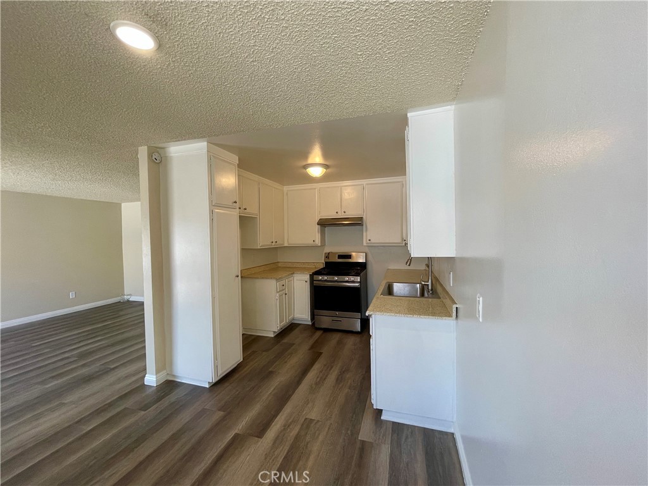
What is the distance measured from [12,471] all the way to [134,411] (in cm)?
64

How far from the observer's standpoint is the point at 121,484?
1435 millimetres

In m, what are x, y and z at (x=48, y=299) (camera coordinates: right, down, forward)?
(-5.35, 1.09, 4.71)

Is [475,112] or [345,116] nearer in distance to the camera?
[475,112]

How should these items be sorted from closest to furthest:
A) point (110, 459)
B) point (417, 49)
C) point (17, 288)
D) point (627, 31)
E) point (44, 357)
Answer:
point (627, 31)
point (417, 49)
point (110, 459)
point (44, 357)
point (17, 288)

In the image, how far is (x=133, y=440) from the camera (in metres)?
1.75

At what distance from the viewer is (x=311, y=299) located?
3.98 meters

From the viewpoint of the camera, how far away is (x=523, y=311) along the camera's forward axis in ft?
2.45

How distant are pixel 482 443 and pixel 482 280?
766 millimetres

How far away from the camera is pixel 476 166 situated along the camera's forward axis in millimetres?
1208

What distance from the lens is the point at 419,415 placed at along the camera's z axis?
6.00 ft

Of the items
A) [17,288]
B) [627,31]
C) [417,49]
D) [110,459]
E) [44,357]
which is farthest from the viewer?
[17,288]

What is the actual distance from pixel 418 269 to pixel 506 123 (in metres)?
3.34

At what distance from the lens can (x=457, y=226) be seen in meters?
1.67

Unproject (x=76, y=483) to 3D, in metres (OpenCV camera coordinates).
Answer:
(-1.48, 1.44, 1.45)

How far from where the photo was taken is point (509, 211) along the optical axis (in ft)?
2.74

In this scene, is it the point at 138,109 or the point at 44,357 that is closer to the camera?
the point at 138,109

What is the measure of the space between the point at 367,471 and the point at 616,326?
1.67 m

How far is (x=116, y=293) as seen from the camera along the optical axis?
585cm

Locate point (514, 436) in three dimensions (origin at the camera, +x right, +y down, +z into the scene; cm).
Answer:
(63, 64, 80)

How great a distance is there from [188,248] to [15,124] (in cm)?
149

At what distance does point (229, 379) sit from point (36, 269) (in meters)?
4.99

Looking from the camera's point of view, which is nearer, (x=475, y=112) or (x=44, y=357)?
(x=475, y=112)
